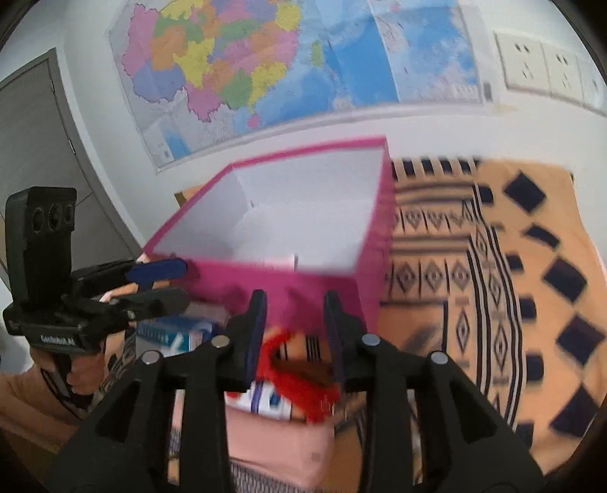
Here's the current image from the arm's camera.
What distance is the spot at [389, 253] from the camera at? Somewhere near 26.3 cm.
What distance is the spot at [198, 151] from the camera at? Somewhere near 54.7 cm.
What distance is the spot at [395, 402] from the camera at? Somewhere near 4.8 cm.
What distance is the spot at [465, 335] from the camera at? Somewhere near 15.3 cm.
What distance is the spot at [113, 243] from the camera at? Somewhere near 114.1 cm.
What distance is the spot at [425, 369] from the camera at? Somewhere near 6.1 cm.
